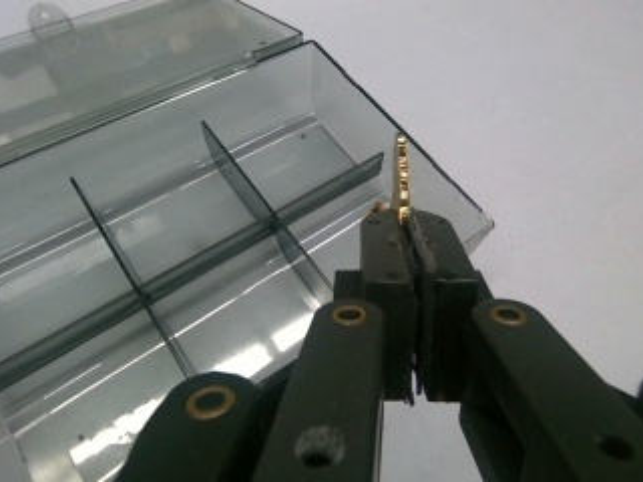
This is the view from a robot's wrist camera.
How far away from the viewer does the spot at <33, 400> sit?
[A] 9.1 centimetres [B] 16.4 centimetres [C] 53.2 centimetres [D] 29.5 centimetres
[B] 16.4 centimetres
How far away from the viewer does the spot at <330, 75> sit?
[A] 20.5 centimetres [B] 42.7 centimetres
[A] 20.5 centimetres
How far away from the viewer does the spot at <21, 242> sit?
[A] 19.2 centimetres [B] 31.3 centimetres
[A] 19.2 centimetres
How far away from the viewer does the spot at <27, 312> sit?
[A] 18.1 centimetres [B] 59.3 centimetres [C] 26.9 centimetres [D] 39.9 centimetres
[A] 18.1 centimetres
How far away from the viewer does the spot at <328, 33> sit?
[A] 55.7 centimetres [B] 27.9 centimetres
[B] 27.9 centimetres
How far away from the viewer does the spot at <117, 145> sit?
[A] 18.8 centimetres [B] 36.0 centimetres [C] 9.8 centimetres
[A] 18.8 centimetres
